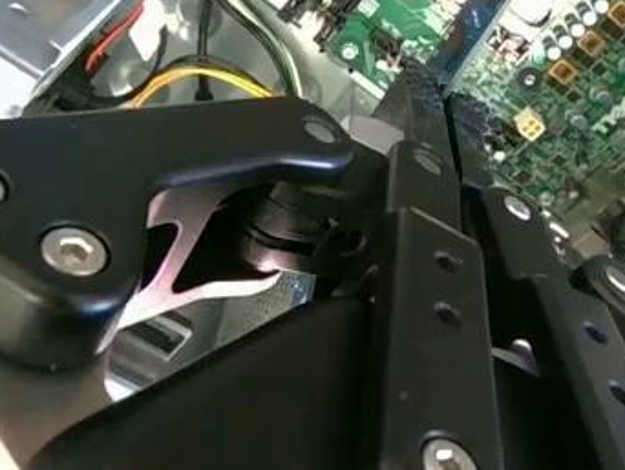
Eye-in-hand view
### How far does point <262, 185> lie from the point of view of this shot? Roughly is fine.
I'd say 11 cm.

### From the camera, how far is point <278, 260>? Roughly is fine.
Approximately 11 cm.

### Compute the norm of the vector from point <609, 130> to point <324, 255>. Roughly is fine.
I'd say 28 cm.

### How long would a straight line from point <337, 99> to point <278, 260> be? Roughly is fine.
About 26 cm apart.

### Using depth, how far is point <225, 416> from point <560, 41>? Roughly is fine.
That's roughly 29 cm.

